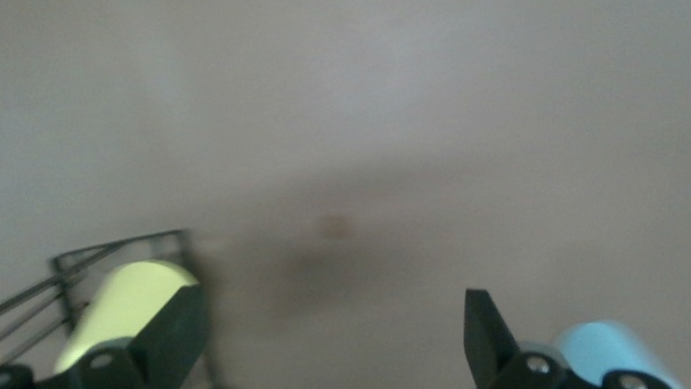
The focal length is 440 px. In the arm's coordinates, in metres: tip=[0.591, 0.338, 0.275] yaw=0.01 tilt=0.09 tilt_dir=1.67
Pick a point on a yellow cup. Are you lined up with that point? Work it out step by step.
Yellow cup: at (125, 306)
Going straight down, the gripper lands at: (356, 190)
Gap right in the picture ≈ -0.162 m
Gap up in the picture ≈ -0.062 m
Picture right, in the arm's axes = (cos(yaw), sin(yaw)) = (cos(0.01), sin(0.01)) = (1.000, 0.010)
Picture up, in the arm's axes = (-sin(yaw), cos(yaw)) = (-0.010, 1.000)
Move = gap right × picture right + gap up × picture up = -0.162 × (1.000, 0.010) + (-0.062) × (-0.010, 1.000) = (-0.161, -0.064) m
New position = tip + move = (0.591, 0.338) + (-0.161, -0.064) = (0.430, 0.274) m
Distance to move = √((-0.161)² + (-0.064)²) = 0.173 m
Lined up (within 0.02 m)? 0.173 ≥ 0.02, so no
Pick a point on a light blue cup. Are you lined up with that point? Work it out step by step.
Light blue cup: at (603, 353)
Going straight down, the gripper lands at: (356, 190)
Gap right in the picture ≈ 0.225 m
Gap up in the picture ≈ -0.145 m
Picture right, in the arm's axes = (cos(yaw), sin(yaw)) = (cos(0.01), sin(0.01)) = (1.000, 0.010)
Picture up, in the arm's axes = (-sin(yaw), cos(yaw)) = (-0.010, 1.000)
Move = gap right × picture right + gap up × picture up = 0.225 × (1.000, 0.010) + (-0.145) × (-0.010, 1.000) = (0.226, -0.143) m
New position = tip + move = (0.591, 0.338) + (0.226, -0.143) = (0.817, 0.195) m
Distance to move = √(0.226² + (-0.143)²) = 0.267 m
Lined up (within 0.02 m)? 0.267 ≥ 0.02, so no
